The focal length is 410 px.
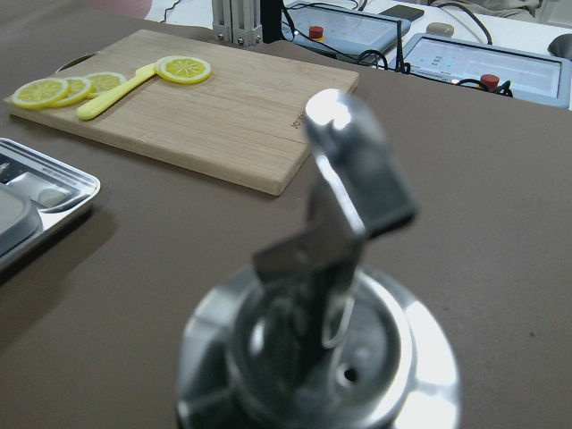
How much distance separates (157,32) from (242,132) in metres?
0.34

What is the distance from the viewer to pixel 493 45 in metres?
0.88

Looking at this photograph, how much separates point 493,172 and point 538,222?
6.9 centimetres

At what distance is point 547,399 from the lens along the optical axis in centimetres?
23.4

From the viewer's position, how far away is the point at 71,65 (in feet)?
1.73

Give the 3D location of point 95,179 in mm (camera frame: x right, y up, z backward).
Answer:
(-157, 28, -338)

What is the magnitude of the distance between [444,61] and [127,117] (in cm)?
59.9

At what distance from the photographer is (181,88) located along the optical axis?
466mm

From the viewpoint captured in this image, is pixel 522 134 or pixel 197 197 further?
pixel 522 134

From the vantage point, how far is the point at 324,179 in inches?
4.89

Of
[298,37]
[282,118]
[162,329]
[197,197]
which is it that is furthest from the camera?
[298,37]

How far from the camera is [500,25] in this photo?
97.8 centimetres

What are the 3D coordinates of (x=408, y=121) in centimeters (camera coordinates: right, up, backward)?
(13.4, 10.2, -45.6)

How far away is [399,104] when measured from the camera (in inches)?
19.10

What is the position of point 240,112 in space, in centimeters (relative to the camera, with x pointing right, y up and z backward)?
(-4.8, 10.6, -43.2)

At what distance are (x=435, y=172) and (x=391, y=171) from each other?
28.8 cm

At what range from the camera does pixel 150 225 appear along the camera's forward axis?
0.33 m

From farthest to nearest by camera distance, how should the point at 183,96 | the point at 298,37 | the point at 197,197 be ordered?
the point at 298,37 > the point at 183,96 > the point at 197,197

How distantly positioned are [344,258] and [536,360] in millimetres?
198

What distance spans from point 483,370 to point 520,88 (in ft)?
1.94

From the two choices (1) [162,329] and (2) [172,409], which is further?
(1) [162,329]

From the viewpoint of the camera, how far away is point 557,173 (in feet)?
1.28

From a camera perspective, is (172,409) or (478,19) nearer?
(172,409)
